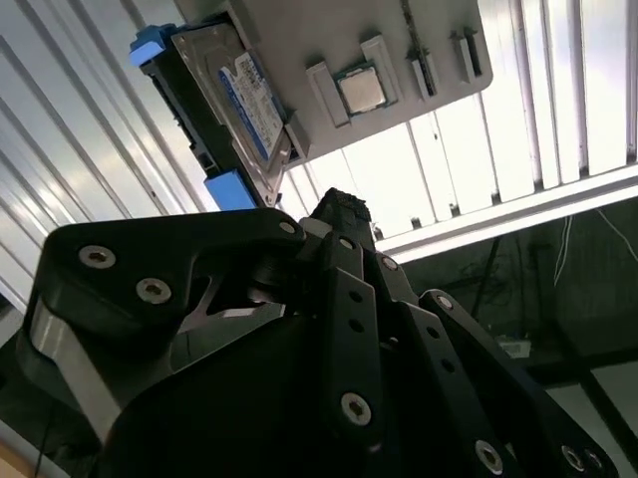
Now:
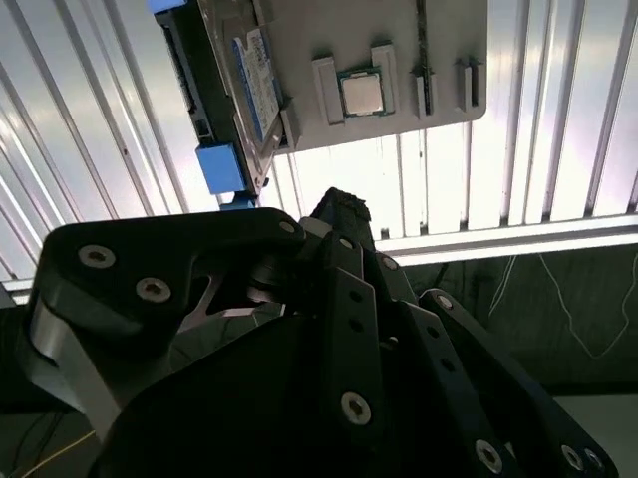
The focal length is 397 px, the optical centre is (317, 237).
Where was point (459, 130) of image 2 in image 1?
[471, 105]
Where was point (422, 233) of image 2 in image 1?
[454, 215]
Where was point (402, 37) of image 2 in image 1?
[389, 25]
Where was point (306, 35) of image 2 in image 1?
[295, 47]
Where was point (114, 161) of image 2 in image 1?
[145, 205]
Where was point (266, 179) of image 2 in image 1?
[279, 195]
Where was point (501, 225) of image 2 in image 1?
[537, 190]
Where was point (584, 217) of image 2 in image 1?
[628, 164]
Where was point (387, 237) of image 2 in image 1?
[418, 226]
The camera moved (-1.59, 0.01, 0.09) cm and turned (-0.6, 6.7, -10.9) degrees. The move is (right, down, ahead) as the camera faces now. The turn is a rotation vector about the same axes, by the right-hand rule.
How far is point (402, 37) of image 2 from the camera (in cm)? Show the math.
Same point in image 1: (389, 25)
Lens distortion: small
With the camera's turn undone = (389, 25) rotated by (0.6, -6.7, 10.9) degrees = (381, 37)
Shift in x = 381 - 402 = -21 px
Pixels from centre = 381 - 317 = 64 px
Depth = (focal length * move right - pixels from centre * move ahead) / shift = (397 * (-1.59) - 64 * 0.09) / (-21) = (-631.23 - 5.76) / (-21) = -636.99 / (-21) = 30.3 cm
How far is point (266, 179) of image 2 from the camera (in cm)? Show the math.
Same point in image 1: (279, 195)
Lens distortion: small
With the camera's turn undone = (279, 195) rotated by (0.6, -6.7, 10.9) degrees = (241, 179)
Shift in x = 241 - 266 = -25 px
Pixels from centre = 241 - 317 = -76 px
Depth = (focal length * move right - pixels from centre * move ahead) / shift = (397 * (-1.59) - (-76) * 0.09) / (-25) = (-631.23 - (-6.84)) / (-25) = -624.39 / (-25) = 25.0 cm
